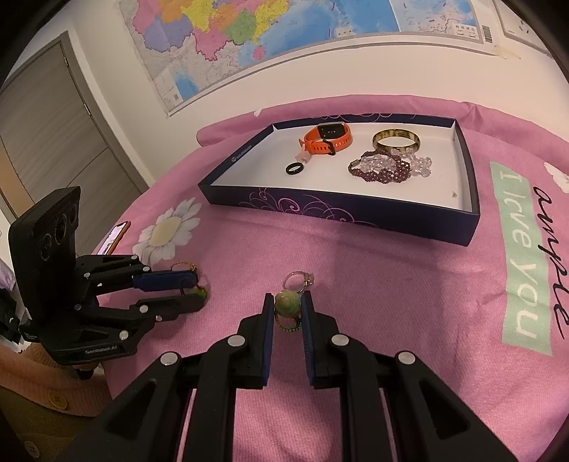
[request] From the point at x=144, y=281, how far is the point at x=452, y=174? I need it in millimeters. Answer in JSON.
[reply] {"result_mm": 308}
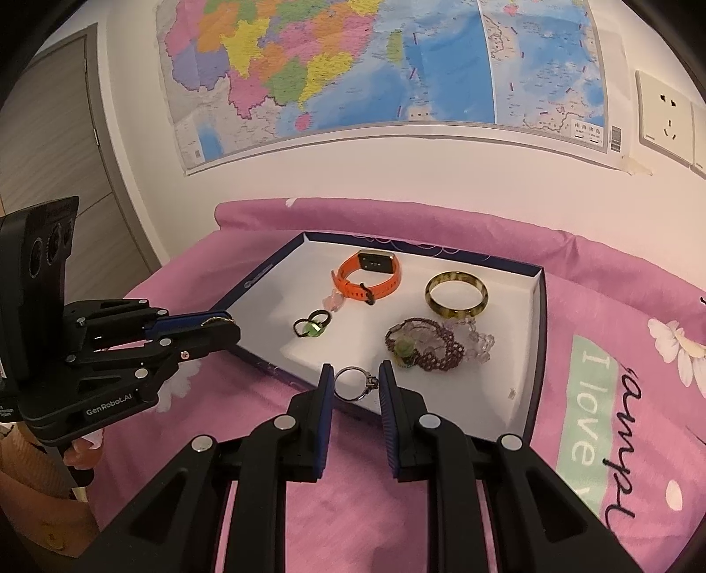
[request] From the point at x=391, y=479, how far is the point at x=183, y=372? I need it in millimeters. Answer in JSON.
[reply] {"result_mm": 227}
